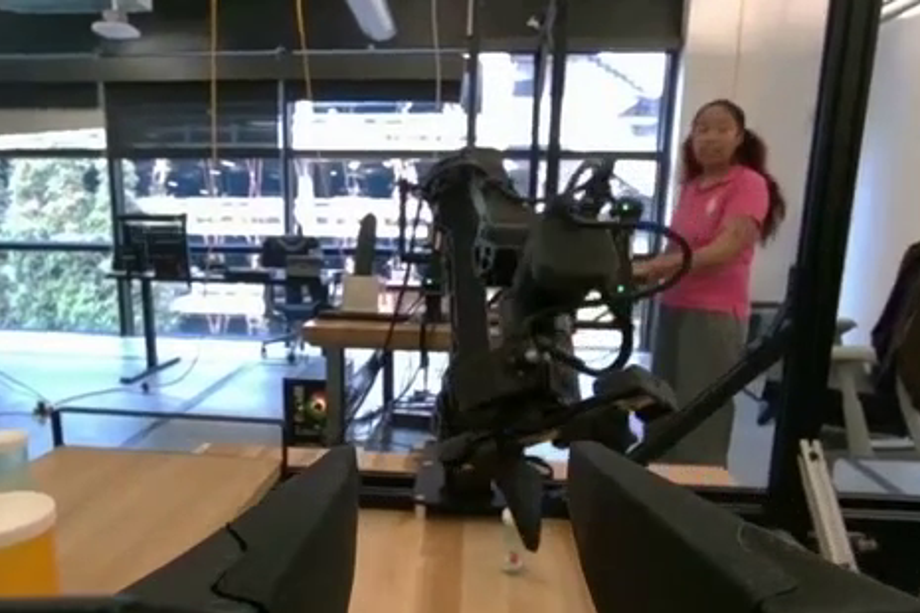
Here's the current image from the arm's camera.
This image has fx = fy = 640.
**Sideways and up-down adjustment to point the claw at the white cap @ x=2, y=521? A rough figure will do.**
18 cm to the left / 10 cm down

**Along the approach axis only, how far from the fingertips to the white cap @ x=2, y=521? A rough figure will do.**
13 cm

